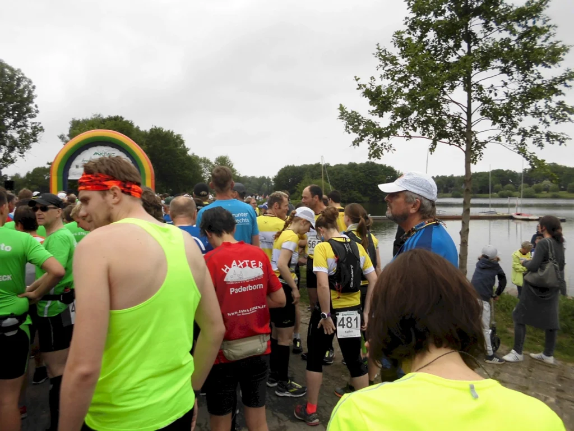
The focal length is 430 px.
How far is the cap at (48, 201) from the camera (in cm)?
320.0
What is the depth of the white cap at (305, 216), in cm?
378.0
